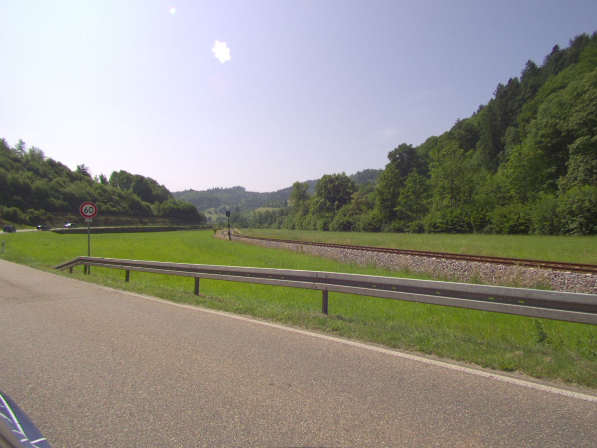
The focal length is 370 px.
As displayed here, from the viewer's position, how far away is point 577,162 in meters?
78.8

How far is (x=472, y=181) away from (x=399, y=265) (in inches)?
2076

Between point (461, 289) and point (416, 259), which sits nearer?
point (461, 289)

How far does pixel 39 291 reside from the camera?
10.1 meters

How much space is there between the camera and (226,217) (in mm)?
60741

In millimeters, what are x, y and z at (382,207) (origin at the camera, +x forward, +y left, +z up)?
(79260, -17922, 3473)

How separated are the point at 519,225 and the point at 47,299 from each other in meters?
56.1

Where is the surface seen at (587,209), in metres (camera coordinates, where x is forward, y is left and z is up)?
(42.00, -32.98, 1.63)

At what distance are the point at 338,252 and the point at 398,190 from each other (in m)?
55.0

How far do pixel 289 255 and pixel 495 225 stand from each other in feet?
126

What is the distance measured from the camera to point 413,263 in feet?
60.7

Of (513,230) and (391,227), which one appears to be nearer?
(513,230)

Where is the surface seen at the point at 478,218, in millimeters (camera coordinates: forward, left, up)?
(57226, -27944, 889)

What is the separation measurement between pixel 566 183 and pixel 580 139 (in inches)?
359

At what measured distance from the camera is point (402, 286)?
13.4m

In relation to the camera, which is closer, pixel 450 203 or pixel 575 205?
pixel 575 205

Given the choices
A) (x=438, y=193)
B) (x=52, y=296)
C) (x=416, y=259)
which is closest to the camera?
(x=52, y=296)

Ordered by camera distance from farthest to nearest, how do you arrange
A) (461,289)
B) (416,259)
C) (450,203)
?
(450,203) → (416,259) → (461,289)

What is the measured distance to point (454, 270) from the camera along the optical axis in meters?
15.7

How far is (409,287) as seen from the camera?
1294cm

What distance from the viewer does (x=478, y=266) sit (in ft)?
44.4

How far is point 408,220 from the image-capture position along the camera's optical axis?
7570 centimetres

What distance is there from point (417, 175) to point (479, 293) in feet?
218
